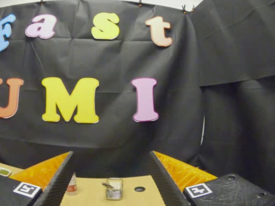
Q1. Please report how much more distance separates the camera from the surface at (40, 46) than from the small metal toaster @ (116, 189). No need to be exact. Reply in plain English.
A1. Around 203 mm, I think.

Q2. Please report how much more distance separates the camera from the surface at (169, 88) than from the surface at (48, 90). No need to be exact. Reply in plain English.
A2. Around 180 mm, I think.

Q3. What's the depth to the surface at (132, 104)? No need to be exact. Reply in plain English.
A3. That's 937 mm.

